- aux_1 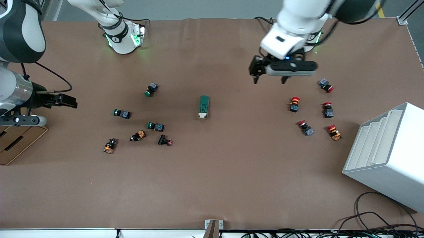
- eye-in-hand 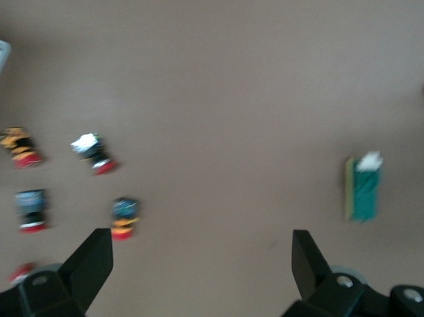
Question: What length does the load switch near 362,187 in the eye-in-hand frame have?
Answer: It comes to about 13.8cm.

